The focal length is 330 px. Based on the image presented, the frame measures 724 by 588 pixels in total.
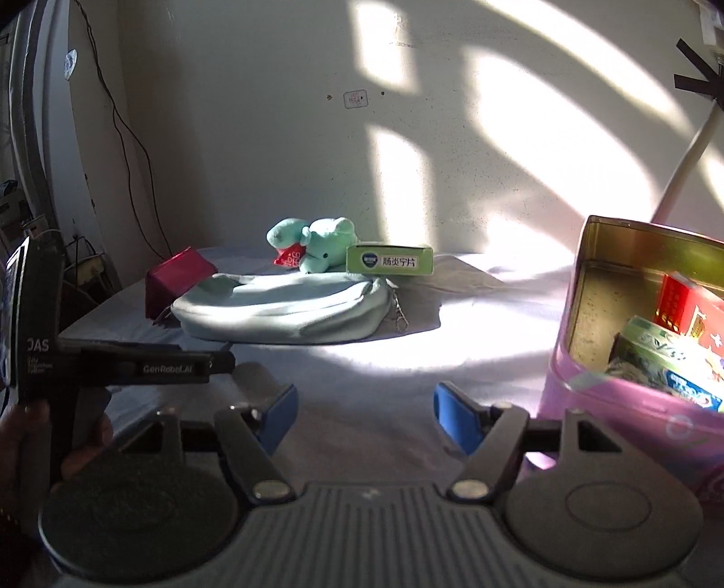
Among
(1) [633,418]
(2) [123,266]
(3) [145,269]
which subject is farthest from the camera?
(3) [145,269]

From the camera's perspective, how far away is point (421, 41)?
0.308 m

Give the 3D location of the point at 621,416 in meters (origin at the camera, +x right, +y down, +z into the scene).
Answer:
(0.101, 0.042, 0.103)

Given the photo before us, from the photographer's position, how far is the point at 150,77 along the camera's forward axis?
46.5 centimetres

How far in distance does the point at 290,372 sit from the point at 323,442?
0.078m

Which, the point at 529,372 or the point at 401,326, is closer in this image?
the point at 529,372

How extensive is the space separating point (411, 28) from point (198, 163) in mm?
451

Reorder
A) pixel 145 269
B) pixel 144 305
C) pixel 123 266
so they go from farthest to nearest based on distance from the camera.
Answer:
1. pixel 145 269
2. pixel 123 266
3. pixel 144 305

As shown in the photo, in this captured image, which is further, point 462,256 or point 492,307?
point 462,256

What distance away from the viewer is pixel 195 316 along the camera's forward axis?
0.294 metres

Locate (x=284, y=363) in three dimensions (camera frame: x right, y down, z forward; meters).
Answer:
(-0.070, 0.043, 0.266)

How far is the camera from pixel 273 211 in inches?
20.89

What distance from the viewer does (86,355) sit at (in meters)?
0.135

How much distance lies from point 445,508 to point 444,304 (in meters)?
0.273

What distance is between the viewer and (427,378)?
0.754ft

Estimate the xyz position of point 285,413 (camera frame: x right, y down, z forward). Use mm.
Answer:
(-32, 38, 118)

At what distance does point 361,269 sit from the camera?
1.005 feet

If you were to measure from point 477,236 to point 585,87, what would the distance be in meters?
0.248

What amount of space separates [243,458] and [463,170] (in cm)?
40.5

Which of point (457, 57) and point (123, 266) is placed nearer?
point (457, 57)

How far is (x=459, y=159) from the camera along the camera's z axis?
37.8 cm

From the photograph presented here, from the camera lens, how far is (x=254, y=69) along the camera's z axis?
0.401 m

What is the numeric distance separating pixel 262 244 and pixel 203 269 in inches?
7.96
